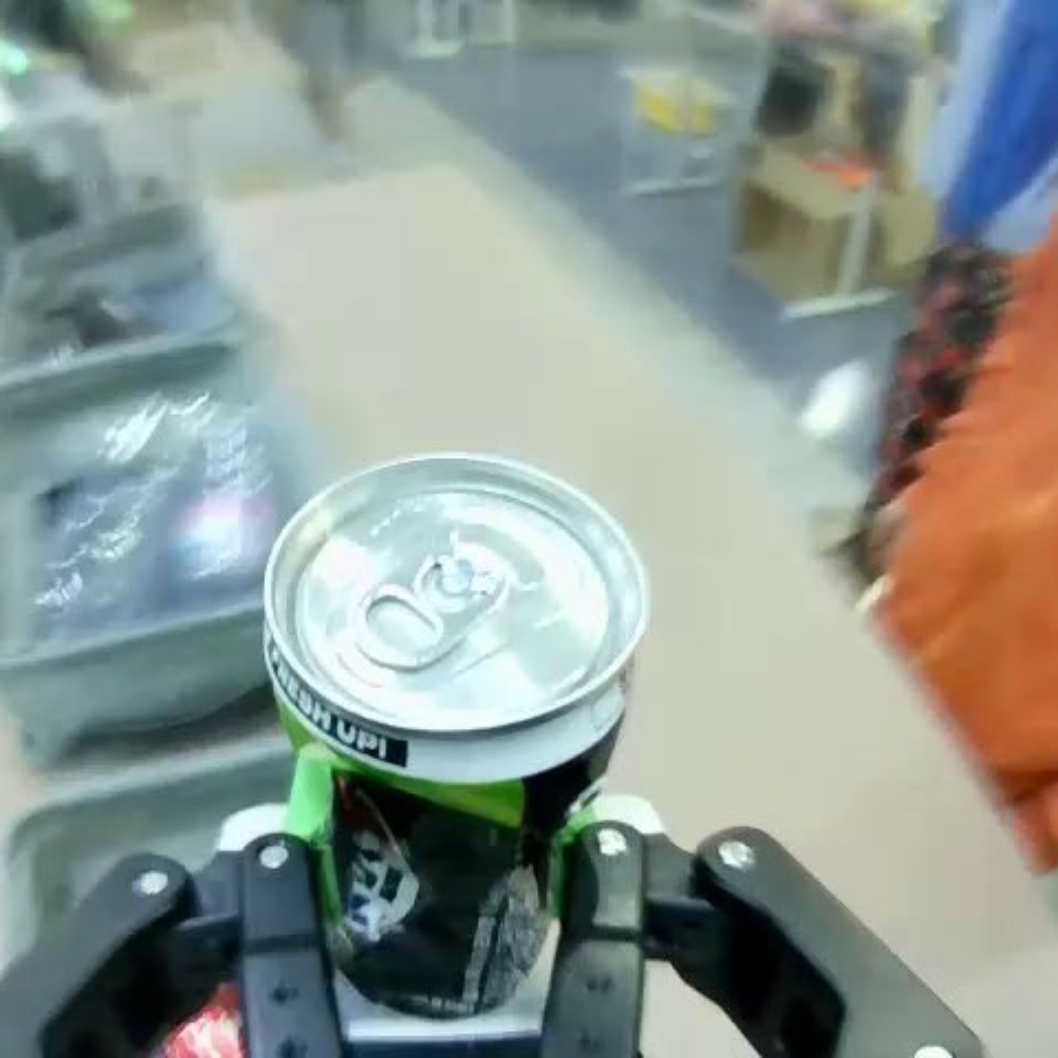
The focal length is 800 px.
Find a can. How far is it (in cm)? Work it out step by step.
Position in the image: (455, 600)
Edges: (277, 689), (602, 772)
Span in pixels = √((602 - 277)² + (772 - 689)²) = 335 px
Actual span ≈ 4.5 cm
Distance = focal length · actual span / span in pixels = 800 · 4.5 / 335 = 10.7 cm
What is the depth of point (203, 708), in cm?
42.2
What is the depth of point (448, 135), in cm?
343.6
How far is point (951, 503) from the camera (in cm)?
61.1
